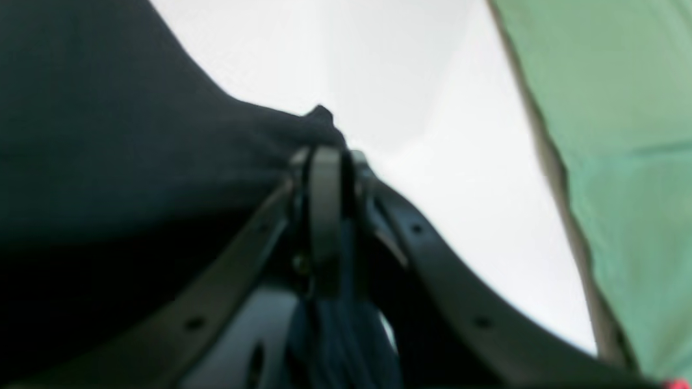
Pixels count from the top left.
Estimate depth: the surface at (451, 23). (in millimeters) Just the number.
280
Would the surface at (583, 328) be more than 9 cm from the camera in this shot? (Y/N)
Y
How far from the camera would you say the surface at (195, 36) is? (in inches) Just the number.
9.9
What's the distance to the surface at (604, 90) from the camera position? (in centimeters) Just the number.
25.9
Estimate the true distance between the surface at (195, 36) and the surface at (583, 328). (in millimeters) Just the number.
309
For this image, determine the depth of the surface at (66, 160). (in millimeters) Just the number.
188
